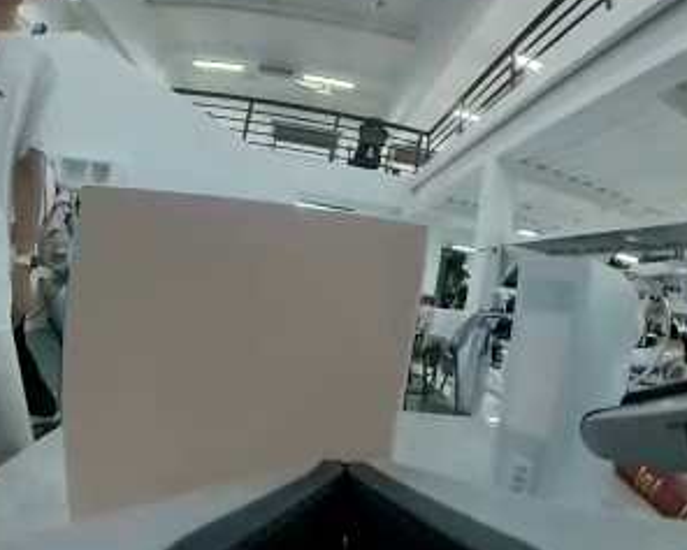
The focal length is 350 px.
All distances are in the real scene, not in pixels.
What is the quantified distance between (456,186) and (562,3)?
7.758 ft

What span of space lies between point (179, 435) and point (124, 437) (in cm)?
4.4

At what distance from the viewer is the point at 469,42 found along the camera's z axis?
15.650 feet

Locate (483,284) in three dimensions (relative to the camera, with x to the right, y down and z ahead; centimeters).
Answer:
(122.5, 7.6, 294.0)

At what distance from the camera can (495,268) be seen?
2949 mm

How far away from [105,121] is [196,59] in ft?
16.960

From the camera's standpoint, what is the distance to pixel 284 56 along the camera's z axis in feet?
23.692

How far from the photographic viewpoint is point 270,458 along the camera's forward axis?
0.198m

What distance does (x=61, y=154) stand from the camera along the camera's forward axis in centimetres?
322.2

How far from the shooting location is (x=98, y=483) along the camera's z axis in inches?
7.86

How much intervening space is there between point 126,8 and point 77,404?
8371 mm

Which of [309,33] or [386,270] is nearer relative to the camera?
[386,270]

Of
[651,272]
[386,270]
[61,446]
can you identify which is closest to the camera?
[386,270]

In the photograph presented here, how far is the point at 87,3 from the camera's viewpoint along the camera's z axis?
14.447ft

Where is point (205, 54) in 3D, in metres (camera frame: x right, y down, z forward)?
(-3.253, -5.260, 7.270)

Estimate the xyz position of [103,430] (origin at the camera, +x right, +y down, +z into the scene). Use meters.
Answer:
(-0.166, 0.106, 0.201)

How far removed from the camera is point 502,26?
4.254 m

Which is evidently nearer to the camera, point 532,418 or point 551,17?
point 532,418

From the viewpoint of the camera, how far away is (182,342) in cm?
20.1

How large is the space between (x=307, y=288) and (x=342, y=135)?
589.2 cm

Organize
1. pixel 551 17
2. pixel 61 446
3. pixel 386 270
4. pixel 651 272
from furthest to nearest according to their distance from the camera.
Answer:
pixel 551 17 → pixel 651 272 → pixel 61 446 → pixel 386 270

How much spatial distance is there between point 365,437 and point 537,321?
154 mm

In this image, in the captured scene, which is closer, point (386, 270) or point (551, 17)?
point (386, 270)
